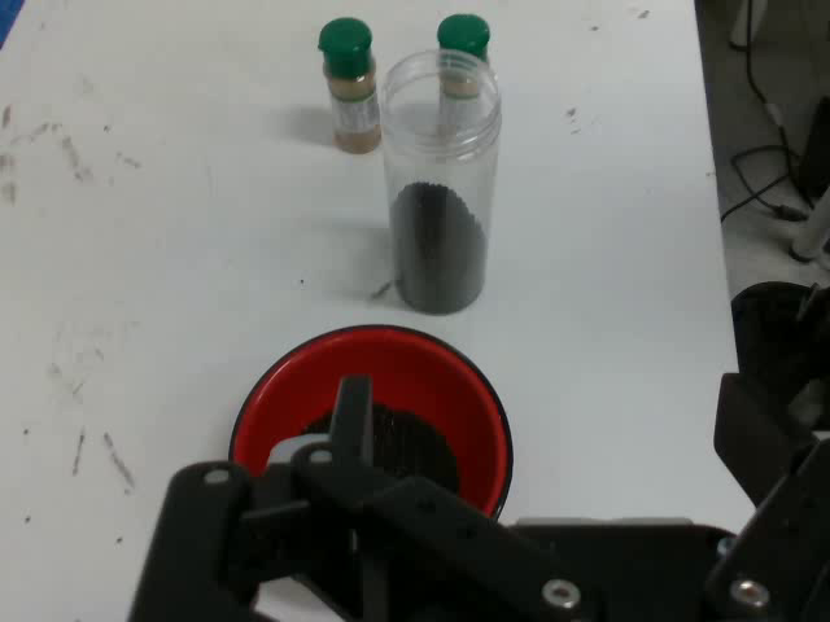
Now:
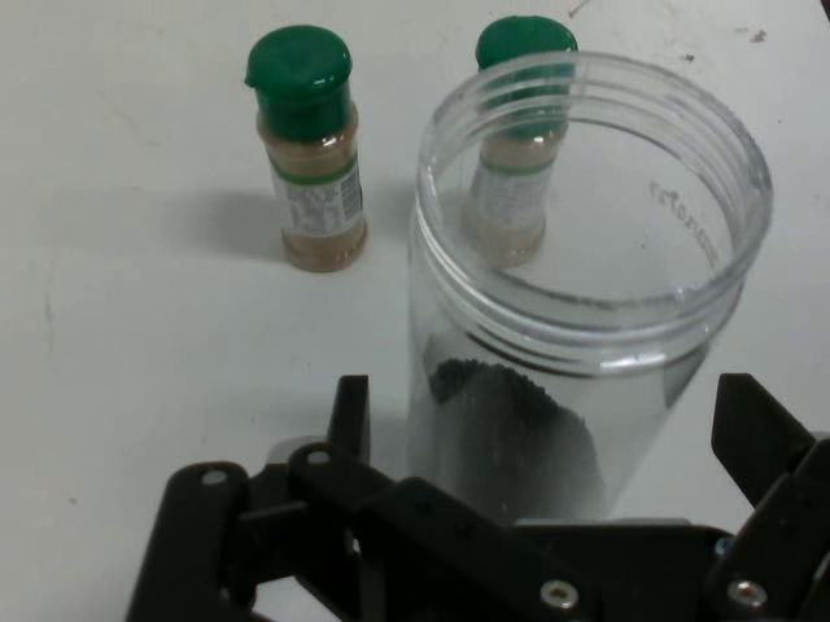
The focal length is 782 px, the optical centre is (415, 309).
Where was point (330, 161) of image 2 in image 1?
[360, 89]
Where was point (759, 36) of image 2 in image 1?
[644, 14]
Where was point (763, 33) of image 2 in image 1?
[647, 11]
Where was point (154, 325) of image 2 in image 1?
[264, 179]
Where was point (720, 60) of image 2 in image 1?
[614, 30]
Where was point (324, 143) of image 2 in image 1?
[358, 79]
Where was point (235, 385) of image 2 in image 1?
[307, 211]
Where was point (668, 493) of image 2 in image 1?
[529, 270]
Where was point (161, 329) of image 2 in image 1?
[268, 181]
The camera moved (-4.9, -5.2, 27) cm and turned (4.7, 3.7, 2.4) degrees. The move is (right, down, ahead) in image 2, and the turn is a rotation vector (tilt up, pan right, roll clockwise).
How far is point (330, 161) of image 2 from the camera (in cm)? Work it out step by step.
Same point in image 1: (360, 89)
Lens distortion: small
Without the rotation = (360, 89) rotated by (-4.7, -3.7, -2.4) degrees = (303, 159)
Parallax in x = 303 - 330 = -27 px
Pixels from centre = 303 - 415 = -112 px
Depth = (focal length * move right - pixels from centre * move ahead) / parallax = (782 * (-4.9) - (-112) * 27) / (-27) = (-3831.8 - (-3024)) / (-27) = -807.8 / (-27) = 29.9 cm
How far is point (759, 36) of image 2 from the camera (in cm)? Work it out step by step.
Same point in image 1: (644, 14)
Lens distortion: small
Without the rotation = (644, 14) rotated by (-4.7, -3.7, -2.4) degrees = (574, 81)
Parallax in x = 574 - 759 = -185 px
Pixels from centre = 574 - 415 = 159 px
Depth = (focal length * move right - pixels from centre * move ahead) / parallax = (782 * (-4.9) - 159 * 27) / (-185) = (-3831.8 - 4293) / (-185) = -8124.8 / (-185) = 43.9 cm
